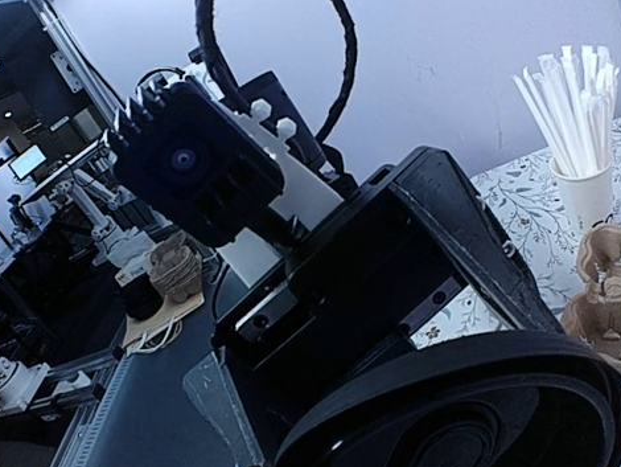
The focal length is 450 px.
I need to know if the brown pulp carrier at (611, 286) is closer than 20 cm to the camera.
no
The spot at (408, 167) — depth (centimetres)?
about 14.8 cm
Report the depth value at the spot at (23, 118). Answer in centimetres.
about 376.4 cm
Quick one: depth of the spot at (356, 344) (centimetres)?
about 17.2 cm
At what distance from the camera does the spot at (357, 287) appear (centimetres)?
about 16.3 cm
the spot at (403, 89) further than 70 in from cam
no
